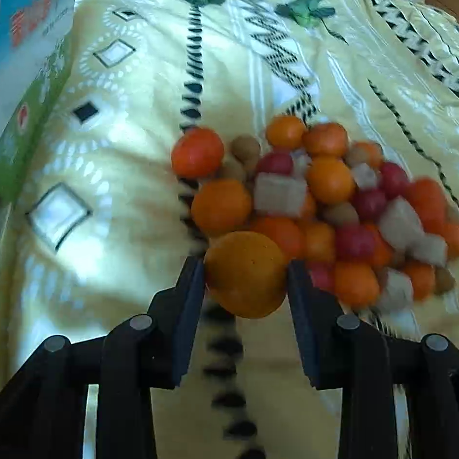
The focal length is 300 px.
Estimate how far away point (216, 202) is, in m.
0.188
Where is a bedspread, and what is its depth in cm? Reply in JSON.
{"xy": [391, 70], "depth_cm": 56.8}
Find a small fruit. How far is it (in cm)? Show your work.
Position in the image: (196, 153)
Opposite edges: (171, 153), (224, 153)
Span in pixels = 224 − 171 = 53 px
True span ≈ 3.8 cm
Depth = focal length × true span / span in pixels = 300 × 3.8 / 53 = 21.5 cm
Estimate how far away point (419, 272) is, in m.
0.206
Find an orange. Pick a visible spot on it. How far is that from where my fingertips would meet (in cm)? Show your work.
Where the fingertips would meet: pixel (248, 268), depth ≈ 13.1 cm
Orange: pixel (245, 267), depth ≈ 10.2 cm
Forward = object depth − fingertip depth = 10.2 − 13.1 = -2.9 cm
Right of the fingertips ≈ -0.1 cm
Down from the fingertips ≈ -0.8 cm
Straight-line distance = √(forward² + right² + down²) = √((-2.9)² + (-0.1)² + (-0.8)²) = 3.0 cm
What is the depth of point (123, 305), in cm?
13.7
